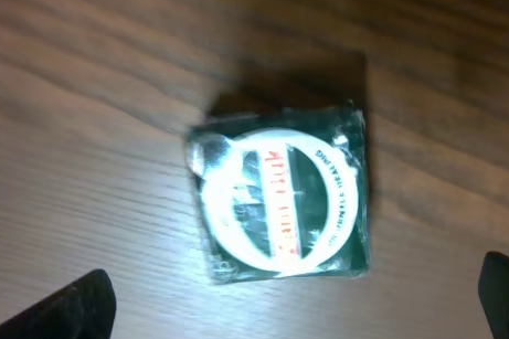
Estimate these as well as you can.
Prompt: Would the dark green Zam-Buk ointment pack go between two walls 0.04 metres apart? True or false?
Response: false

Prompt: distance camera the dark green Zam-Buk ointment pack
Use a full sentence.
Response: The range from the camera to the dark green Zam-Buk ointment pack is 0.125 metres.

